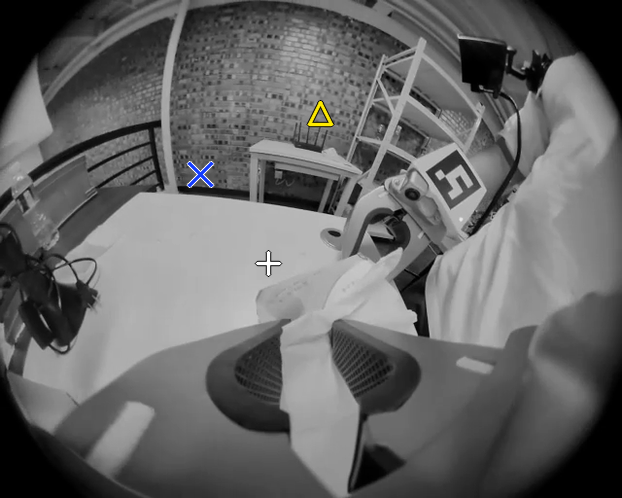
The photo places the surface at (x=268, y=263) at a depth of twenty-one centimetres.
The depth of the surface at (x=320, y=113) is one hundred twenty-two centimetres.
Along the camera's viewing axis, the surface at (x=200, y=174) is one hundred fifty-one centimetres out.
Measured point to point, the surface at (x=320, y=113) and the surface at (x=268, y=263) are one hundred seventy-seven centimetres apart.
